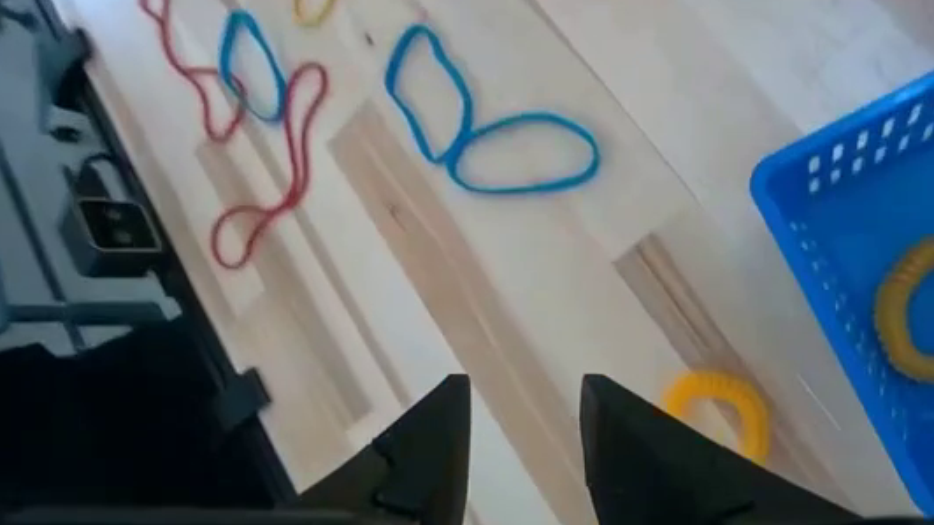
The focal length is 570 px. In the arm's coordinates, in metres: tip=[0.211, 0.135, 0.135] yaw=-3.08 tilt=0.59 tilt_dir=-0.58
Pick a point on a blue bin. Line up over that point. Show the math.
Blue bin: at (913, 172)
Where the gripper would land: (665, 338)
Offset right in the picture: about 0.083 m
Offset up in the picture: about 0.062 m
Picture right, in the arm's axes = (cos(yaw), sin(yaw)) = (cos(-3.08), sin(-3.08)) = (-0.998, -0.062)
Picture up, in the arm's axes = (-sin(yaw), cos(yaw)) = (0.062, -0.998)
Move = offset right * picture right + offset up * picture up = 0.083 * (-0.998, -0.062) + 0.062 * (0.062, -0.998) = (-0.079, -0.067) m
Target = tip + move = (0.211, 0.135) + (-0.079, -0.067) = (0.132, 0.068) m
Distance to move = sqrt((-0.079)^2 + (-0.067)^2) = 0.104 m
Lined up already (within 0.02 m)? 0.104 >= 0.02, so no
